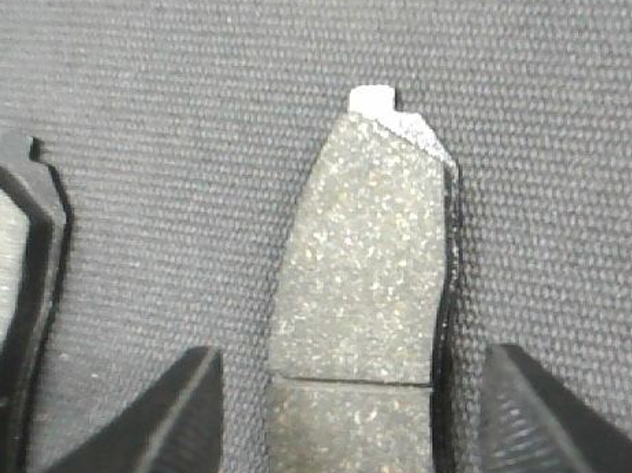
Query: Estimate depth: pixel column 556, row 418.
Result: It's 0.087 m away.
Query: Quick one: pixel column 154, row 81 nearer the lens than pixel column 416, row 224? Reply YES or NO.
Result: NO
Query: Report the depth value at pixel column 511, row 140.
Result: It's roughly 0.142 m from the lens.
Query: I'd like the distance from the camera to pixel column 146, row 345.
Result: I'd estimate 0.166 m.
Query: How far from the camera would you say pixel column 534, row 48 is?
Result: The camera is 0.142 m from pixel column 534, row 48.
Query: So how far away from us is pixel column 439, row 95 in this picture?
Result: I'd estimate 0.147 m.
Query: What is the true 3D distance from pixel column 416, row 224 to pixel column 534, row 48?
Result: I'd say 0.046 m.
